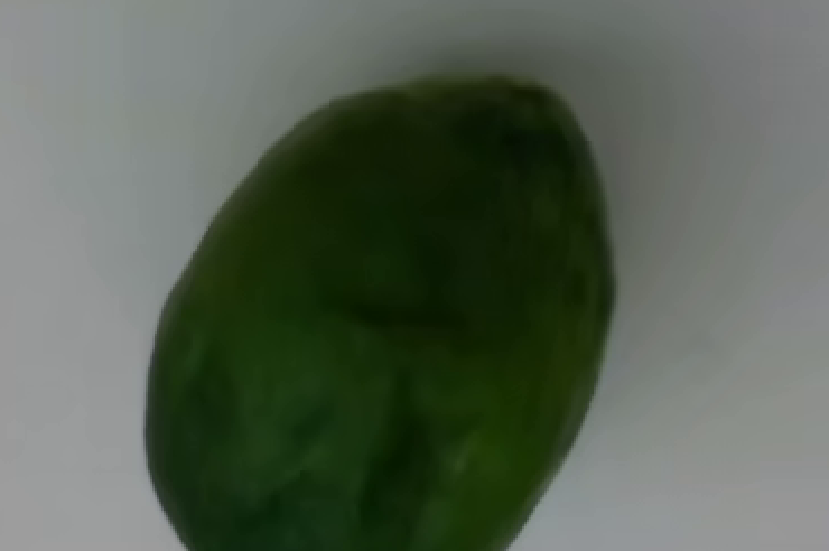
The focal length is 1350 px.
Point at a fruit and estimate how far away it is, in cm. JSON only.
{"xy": [382, 339], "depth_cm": 16.2}
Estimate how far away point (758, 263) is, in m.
0.223
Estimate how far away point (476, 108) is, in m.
0.190
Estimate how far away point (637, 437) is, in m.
0.227
